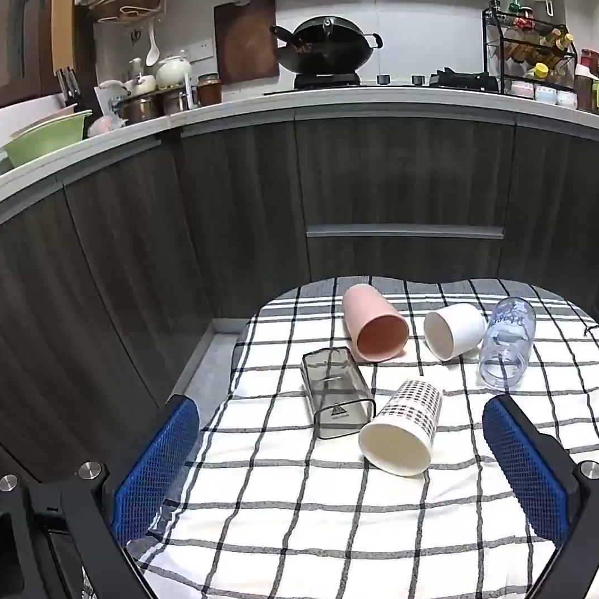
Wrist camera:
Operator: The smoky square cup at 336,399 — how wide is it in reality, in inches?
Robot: approx. 2.5 in
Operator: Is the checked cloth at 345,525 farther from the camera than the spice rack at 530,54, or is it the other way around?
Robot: the spice rack
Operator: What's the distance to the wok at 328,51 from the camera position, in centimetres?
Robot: approx. 84.5 cm
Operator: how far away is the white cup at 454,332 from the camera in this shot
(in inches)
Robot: approx. 16.3 in
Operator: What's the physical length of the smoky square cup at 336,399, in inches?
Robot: approx. 4.1 in
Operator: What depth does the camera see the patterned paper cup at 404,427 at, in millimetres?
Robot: approx. 289 mm
